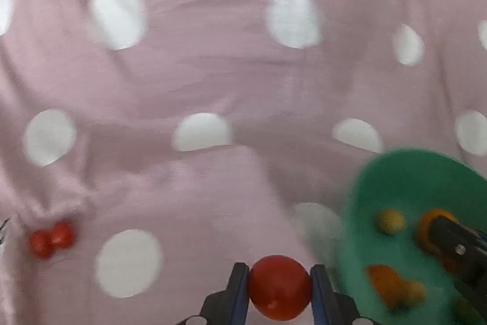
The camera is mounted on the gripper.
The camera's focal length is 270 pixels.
If this shot were printed on clear film and looked at from the back, would the red tomato at <63, 235> appear on the right or left of the red round fruit at <278, 283>?
1) right
2) left
=> 1
Suppose you skip the red tomato at <63, 235> except when it is farther from the camera than the red round fruit at <278, 283>. Do you skip the red tomato at <63, 235>?
1) no
2) yes
=> 1
If someone wrongly assumed the red round fruit at <278, 283> and the red tomato at <63, 235> were equally far from the camera, would they underestimate or overestimate how big the red tomato at <63, 235> is compared with the red round fruit at <278, 283>?
1) overestimate
2) underestimate
=> 2
If the red round fruit at <278, 283> started tipping sideways toward the red tomato at <63, 235>, which side of the red round fruit at <278, 283>, right or left as the camera sees it, would need a brace?
1) left
2) right
=> 1
